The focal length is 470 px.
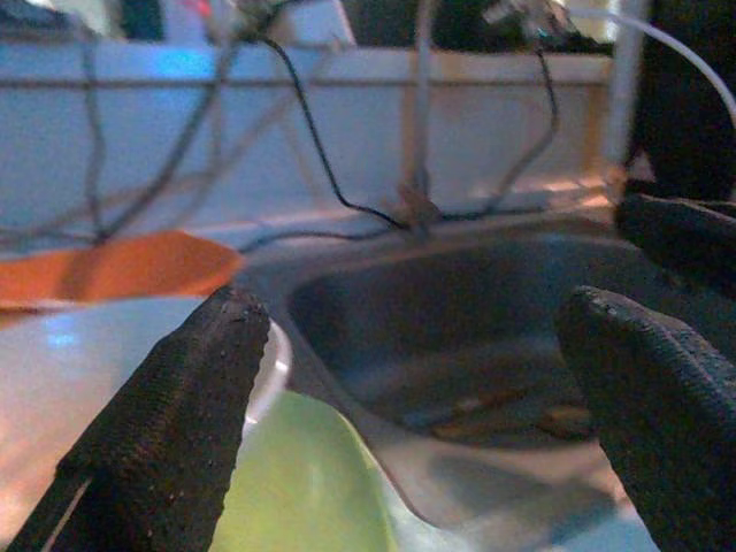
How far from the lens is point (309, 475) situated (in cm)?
22.3

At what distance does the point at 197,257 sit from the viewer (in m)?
0.413

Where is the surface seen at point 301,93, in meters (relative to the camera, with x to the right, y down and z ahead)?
(-0.080, -0.213, 0.542)

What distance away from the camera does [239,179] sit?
1.812 ft

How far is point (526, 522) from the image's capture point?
207 millimetres

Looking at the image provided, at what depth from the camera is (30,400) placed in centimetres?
22.2

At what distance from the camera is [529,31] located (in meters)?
0.400

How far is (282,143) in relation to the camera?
0.557 m

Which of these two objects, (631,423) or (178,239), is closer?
(631,423)

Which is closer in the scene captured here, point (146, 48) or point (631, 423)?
point (631, 423)

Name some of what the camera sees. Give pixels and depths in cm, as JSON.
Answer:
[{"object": "green bowl", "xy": [305, 488], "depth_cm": 21.7}]

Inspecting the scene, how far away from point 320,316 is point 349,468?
1.009ft

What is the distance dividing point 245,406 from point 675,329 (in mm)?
76

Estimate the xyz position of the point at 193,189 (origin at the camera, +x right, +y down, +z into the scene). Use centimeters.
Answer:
(-20.3, -9.9, 53.3)

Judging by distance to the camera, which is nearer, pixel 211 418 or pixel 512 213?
pixel 211 418

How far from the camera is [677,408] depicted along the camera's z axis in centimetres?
6.6

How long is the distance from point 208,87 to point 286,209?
0.166 meters

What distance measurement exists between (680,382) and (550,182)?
2.547 ft
